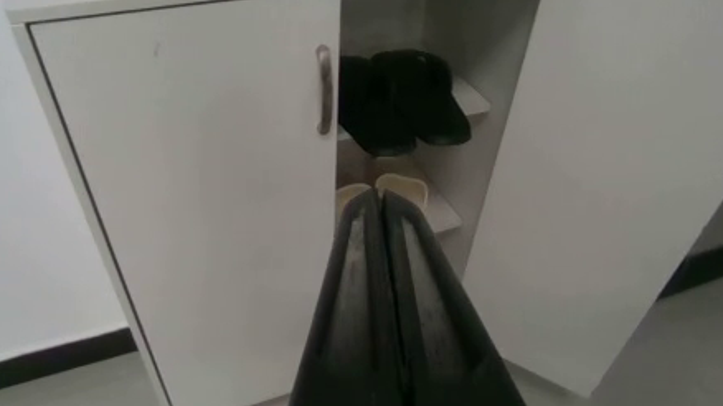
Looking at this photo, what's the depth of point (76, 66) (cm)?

36.2 centimetres

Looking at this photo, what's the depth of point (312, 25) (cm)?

41.9 centimetres

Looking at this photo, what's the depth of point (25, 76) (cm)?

59.0 centimetres

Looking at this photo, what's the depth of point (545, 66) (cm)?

54.0 centimetres

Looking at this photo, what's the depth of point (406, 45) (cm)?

75.5 centimetres

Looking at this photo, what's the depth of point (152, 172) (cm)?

43.5 centimetres

